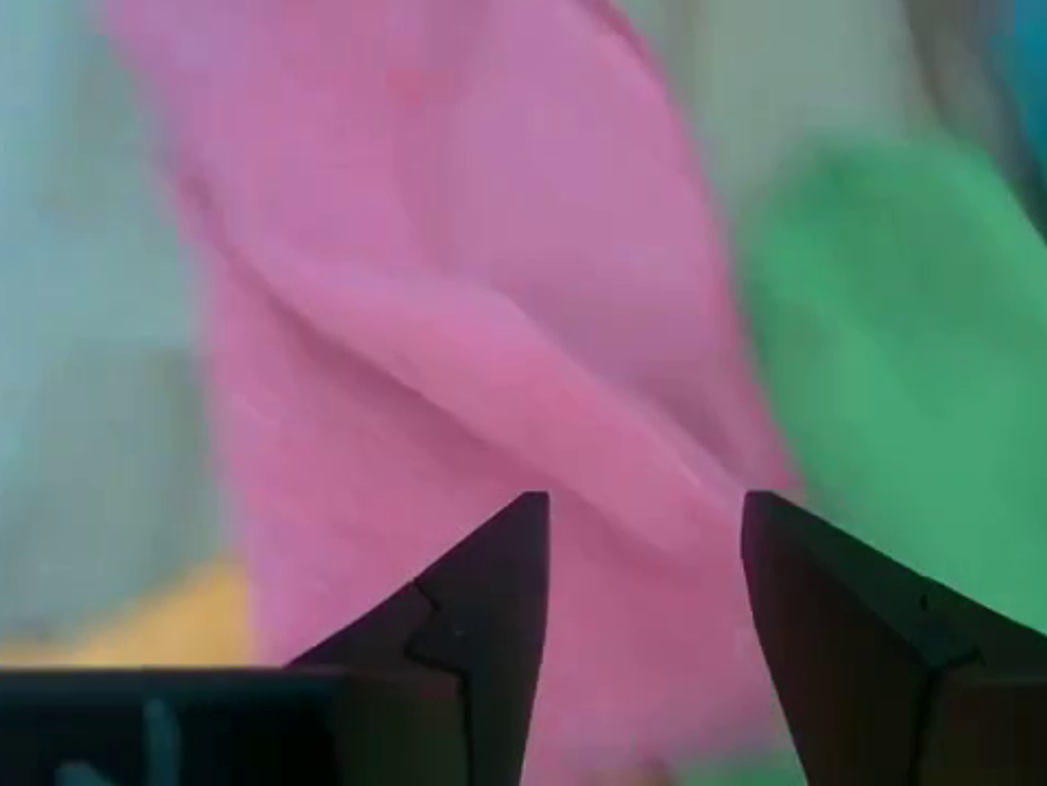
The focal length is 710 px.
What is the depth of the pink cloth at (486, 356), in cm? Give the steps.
Physical size ≈ 15.4 cm
Edge pixels: (220, 422), (728, 298)
Size in pixels = sqrt((728 - 220)^2 + (422 - 298)^2) = 523 px
Distance = focal length * physical size / size in pixels = 710 * 15.4 / 523 = 20.9 cm
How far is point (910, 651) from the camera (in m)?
0.062
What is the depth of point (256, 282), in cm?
21.2
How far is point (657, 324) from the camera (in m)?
0.211
